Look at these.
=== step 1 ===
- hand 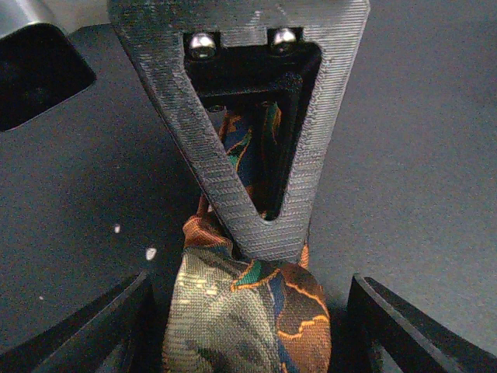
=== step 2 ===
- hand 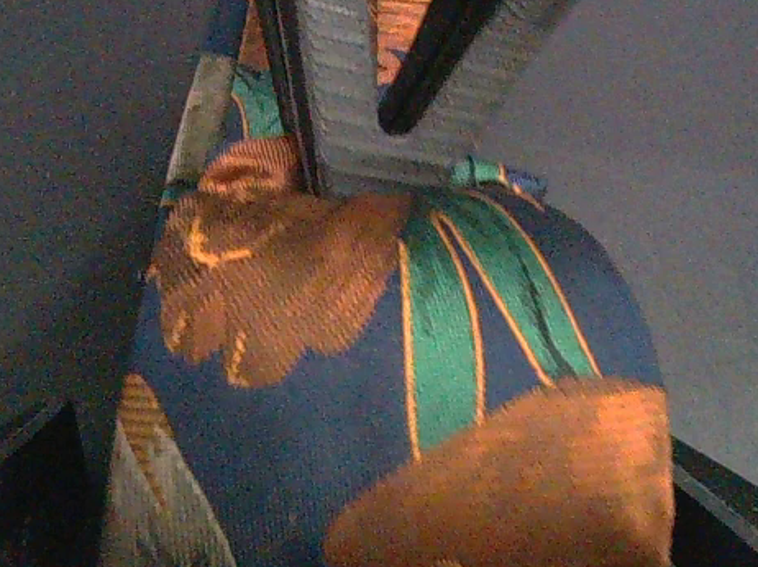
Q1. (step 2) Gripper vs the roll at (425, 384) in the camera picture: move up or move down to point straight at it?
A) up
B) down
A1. A)

